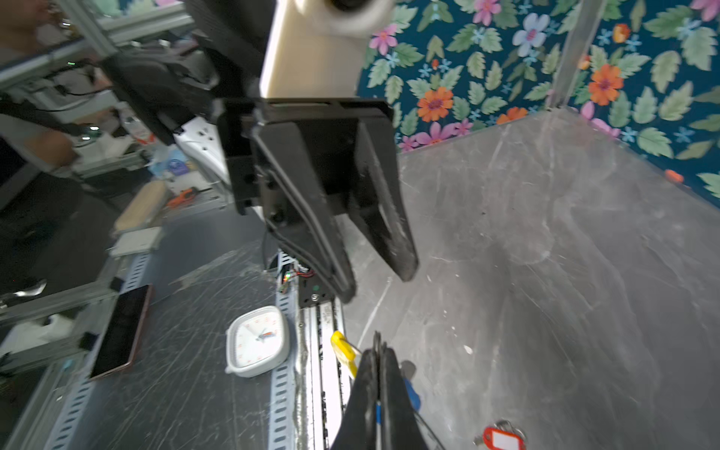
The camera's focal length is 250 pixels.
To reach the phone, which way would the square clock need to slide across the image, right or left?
Left.
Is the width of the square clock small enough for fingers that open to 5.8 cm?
No.
